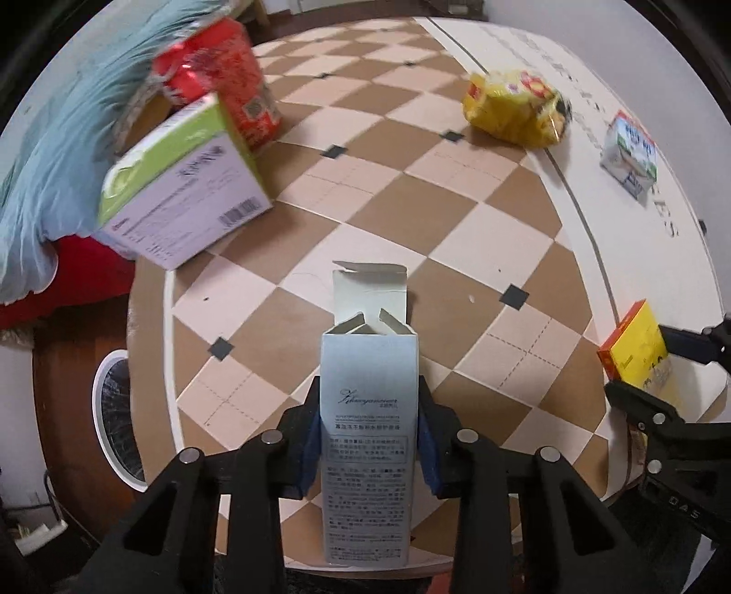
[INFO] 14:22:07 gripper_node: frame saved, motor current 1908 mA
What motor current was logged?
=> The logged motor current was 1908 mA.
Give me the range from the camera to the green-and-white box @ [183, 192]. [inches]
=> 5.3 inches.
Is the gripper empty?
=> No, it is holding a tall pale box.
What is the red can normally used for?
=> Holding a drink
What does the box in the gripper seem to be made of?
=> It seems to be made of thin cardboard.
